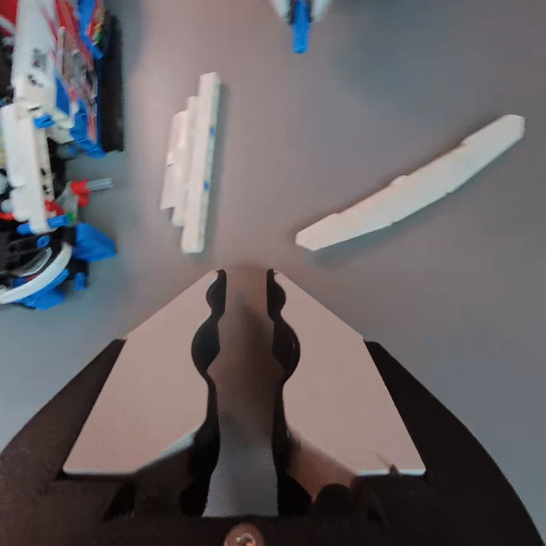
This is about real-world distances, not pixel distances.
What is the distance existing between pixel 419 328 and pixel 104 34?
0.242 metres

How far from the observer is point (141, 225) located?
18.3 centimetres

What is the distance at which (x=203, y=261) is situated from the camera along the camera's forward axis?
16.9 centimetres

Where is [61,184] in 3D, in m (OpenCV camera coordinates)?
(-0.108, -0.043, 0.173)

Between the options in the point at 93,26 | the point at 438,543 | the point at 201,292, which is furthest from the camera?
the point at 93,26

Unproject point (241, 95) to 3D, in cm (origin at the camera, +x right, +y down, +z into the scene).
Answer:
(-1.9, -9.3, 19.8)

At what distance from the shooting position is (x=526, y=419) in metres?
0.124

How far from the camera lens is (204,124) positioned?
0.613 feet

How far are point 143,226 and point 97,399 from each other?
12.5cm

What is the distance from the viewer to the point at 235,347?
152mm

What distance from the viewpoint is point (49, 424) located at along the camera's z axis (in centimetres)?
6.5

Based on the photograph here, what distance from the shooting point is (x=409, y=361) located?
0.451 feet

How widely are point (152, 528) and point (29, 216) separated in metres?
0.157

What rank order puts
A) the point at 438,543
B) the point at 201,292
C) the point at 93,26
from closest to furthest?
the point at 438,543, the point at 201,292, the point at 93,26

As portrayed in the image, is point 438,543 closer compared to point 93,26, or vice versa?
point 438,543

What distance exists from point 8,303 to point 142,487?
0.481ft

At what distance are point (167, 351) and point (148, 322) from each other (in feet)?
0.049

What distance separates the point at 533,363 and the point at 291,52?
0.185m

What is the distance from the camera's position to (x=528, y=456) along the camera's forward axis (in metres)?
0.120

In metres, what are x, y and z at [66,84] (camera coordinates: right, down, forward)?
(-0.107, -0.094, 0.180)

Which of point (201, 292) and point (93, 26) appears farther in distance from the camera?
point (93, 26)

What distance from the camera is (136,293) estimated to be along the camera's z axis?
0.170 metres
